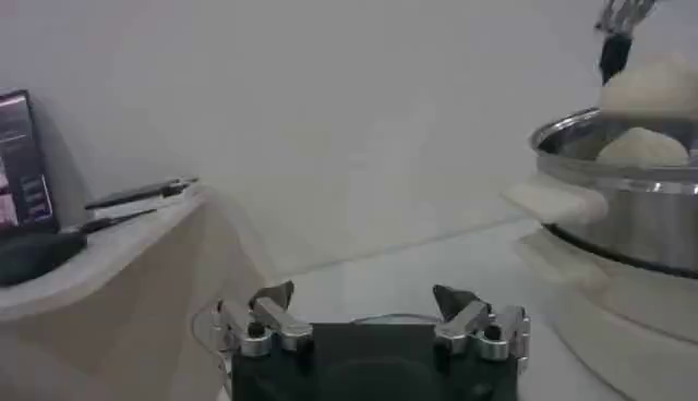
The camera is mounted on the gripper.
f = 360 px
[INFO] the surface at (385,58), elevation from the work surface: 341 millimeters
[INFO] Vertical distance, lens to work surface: 330 millimeters
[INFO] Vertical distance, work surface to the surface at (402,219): 57 millimeters
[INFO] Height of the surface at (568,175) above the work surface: 212 millimeters
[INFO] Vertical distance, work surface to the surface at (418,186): 111 millimeters
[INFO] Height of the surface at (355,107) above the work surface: 278 millimeters
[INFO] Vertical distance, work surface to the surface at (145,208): 228 millimeters
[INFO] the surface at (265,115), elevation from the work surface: 308 millimeters
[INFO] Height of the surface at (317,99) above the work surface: 309 millimeters
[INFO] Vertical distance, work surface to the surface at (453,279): 0 millimeters
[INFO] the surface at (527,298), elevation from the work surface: 0 millimeters
